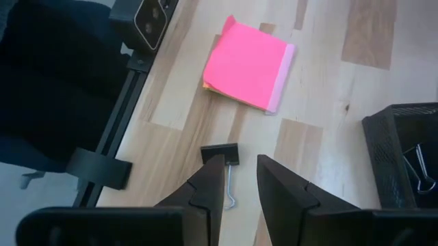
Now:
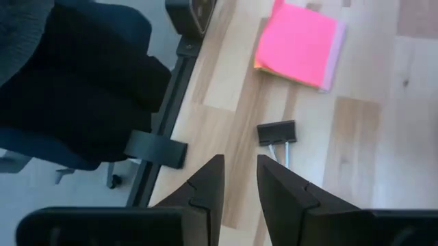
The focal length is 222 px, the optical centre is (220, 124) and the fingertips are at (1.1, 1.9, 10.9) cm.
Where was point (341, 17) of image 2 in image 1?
[291, 39]
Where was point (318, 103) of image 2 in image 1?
[264, 125]
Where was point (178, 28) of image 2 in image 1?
[128, 44]
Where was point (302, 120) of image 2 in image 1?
[246, 143]
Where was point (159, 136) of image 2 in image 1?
[102, 155]
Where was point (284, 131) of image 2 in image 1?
[228, 153]
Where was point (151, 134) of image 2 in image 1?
[95, 154]
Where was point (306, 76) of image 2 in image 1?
[252, 98]
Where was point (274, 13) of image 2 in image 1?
[224, 31]
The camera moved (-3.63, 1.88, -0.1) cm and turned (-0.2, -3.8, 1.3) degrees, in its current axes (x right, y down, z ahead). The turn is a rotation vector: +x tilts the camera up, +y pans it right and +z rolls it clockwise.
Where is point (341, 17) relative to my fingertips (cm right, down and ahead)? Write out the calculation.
Same point in image 1: (291, 39)
Lens distortion: small
Corrected for the turn = (291, 39) rotated by (0.2, 3.8, -1.3) degrees = (306, 34)
Shift in x = 306 - 341 = -35 px
Pixels from centre = 306 - 220 = 86 px
Depth = (focal length * move right - pixels from centre * move ahead) / shift = (222 * (-3.63) - 86 * (-0.1)) / (-35) = (-805.86 - (-8.6)) / (-35) = -797.26 / (-35) = 22.8 cm
Right of the camera: about 12.6 cm
Down from the camera: about -11.2 cm
From the fingertips = (right, down, depth) - fingertips = (12.6, -11.2, 22.8) - (1.1, 1.9, 10.9) = (11.5, -13.1, 11.9) cm
Is that point where the fingertips would close? no
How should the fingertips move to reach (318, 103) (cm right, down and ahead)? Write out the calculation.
Same point in image 1: (264, 125)
Lens distortion: small
Corrected for the turn = (264, 125) rotated by (0.2, 3.8, -1.3) degrees = (280, 123)
Shift in x = 280 - 318 = -38 px
Pixels from centre = 280 - 220 = 60 px
Depth = (focal length * move right - pixels from centre * move ahead) / shift = (222 * (-3.63) - 60 * (-0.1)) / (-38) = (-805.86 - (-6)) / (-38) = -799.86 / (-38) = 21.0 cm
Right of the camera = (x - centre x) * depth / focal length = (318 - 220) * 21.0 / 222 = 9.3 cm
Down from the camera = (y - centre y) * depth / focal length = (103 - 124) * 21.0 / 222 = -2.0 cm
From the fingertips = (right, down, depth) - fingertips = (9.3, -2.0, 21.0) - (1.1, 1.9, 10.9) = (8.2, -3.9, 10.1) cm
Is that point where the fingertips would close? no
